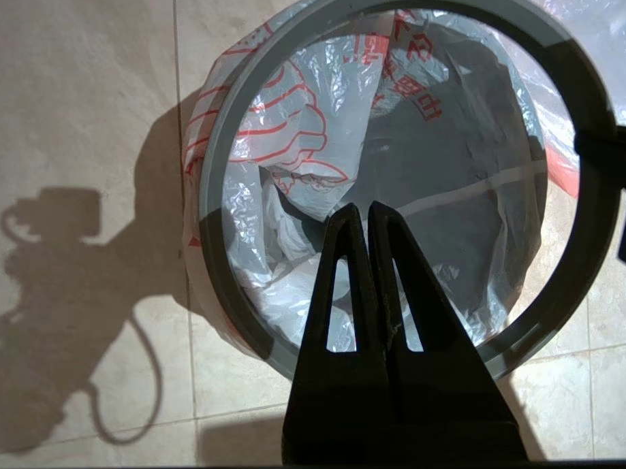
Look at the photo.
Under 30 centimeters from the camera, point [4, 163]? no
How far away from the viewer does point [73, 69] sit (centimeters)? 51.4 centimeters
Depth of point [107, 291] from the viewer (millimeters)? 512 millimeters
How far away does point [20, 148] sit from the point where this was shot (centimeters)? 49.6 centimeters
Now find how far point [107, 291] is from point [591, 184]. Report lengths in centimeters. 48.4 centimeters
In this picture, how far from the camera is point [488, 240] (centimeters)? 29.5 centimeters
